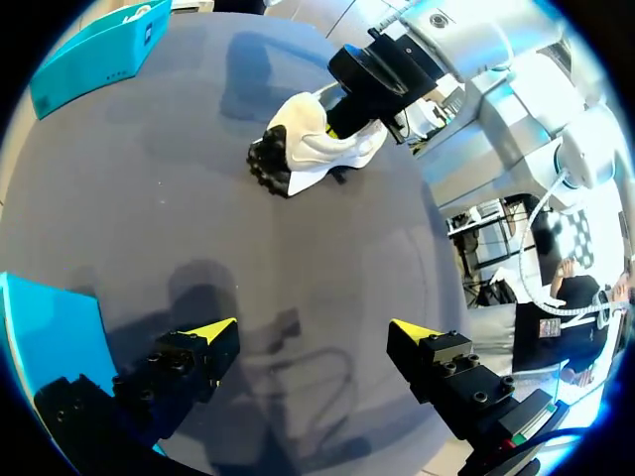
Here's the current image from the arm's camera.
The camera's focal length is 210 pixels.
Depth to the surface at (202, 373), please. About 6.0 cm.
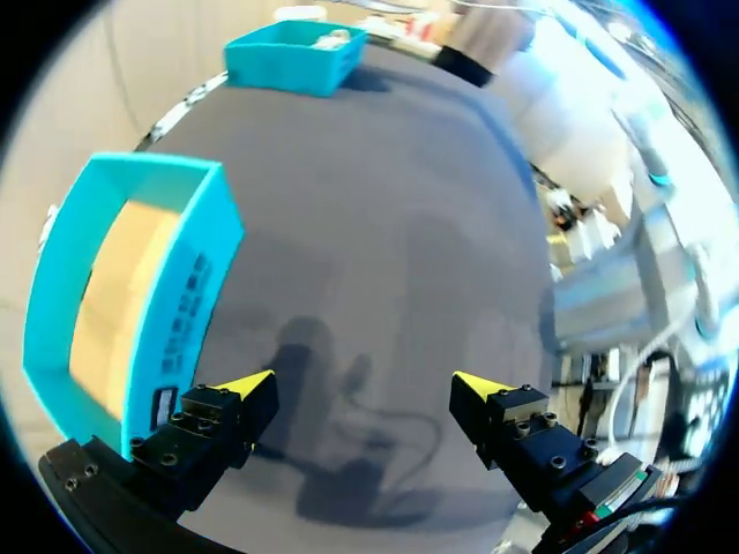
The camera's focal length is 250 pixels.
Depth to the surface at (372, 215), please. About 38.5 cm.
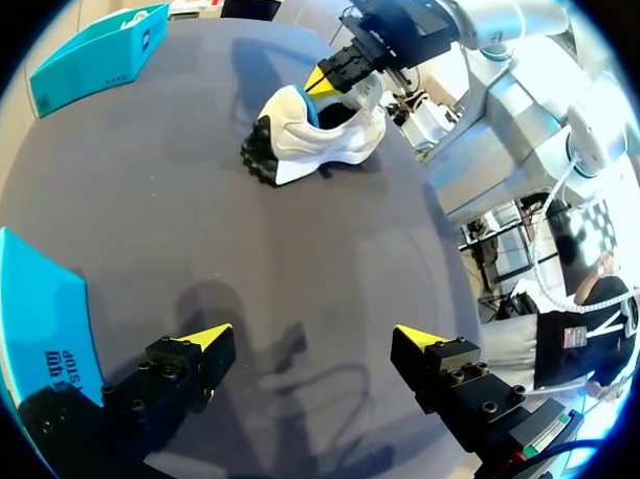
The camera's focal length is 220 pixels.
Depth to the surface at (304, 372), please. About 21.0 cm.
